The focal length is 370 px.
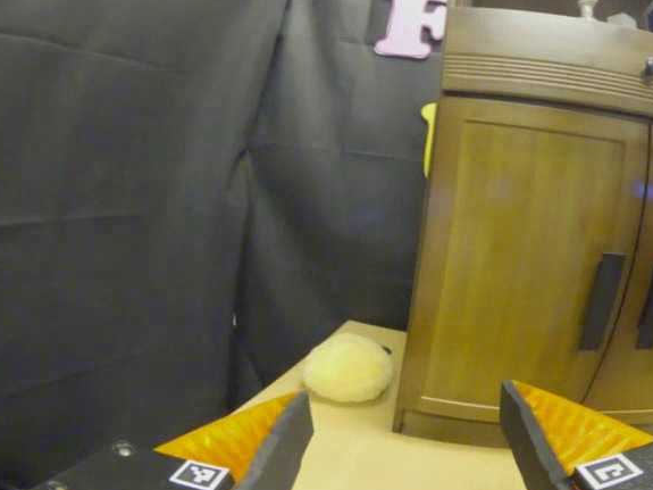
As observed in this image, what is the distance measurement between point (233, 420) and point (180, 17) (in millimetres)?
981

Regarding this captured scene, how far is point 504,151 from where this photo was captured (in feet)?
1.112

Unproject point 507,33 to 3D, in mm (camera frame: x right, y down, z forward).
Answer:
(193, -272, 307)

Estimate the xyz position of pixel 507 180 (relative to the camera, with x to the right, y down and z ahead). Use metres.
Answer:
(0.191, -0.077, 0.345)

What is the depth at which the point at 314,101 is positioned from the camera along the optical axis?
0.922 m

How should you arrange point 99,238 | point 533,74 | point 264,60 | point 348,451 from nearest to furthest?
point 533,74
point 348,451
point 99,238
point 264,60

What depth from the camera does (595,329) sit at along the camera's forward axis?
32.2 cm

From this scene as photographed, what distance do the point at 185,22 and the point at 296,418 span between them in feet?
3.242

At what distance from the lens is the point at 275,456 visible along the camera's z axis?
0.350 ft

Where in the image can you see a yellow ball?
[348,366]

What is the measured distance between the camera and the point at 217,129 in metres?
0.892

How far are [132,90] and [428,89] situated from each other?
0.735 m

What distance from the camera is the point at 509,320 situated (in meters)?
0.378

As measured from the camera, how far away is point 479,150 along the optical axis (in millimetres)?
350

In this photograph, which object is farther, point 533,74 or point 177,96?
point 177,96

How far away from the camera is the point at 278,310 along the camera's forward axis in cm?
109.3

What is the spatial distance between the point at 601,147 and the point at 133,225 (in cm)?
87.6

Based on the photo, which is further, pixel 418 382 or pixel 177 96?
pixel 177 96

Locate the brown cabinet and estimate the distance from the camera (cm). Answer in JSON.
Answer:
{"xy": [572, 251], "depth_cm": 32.9}
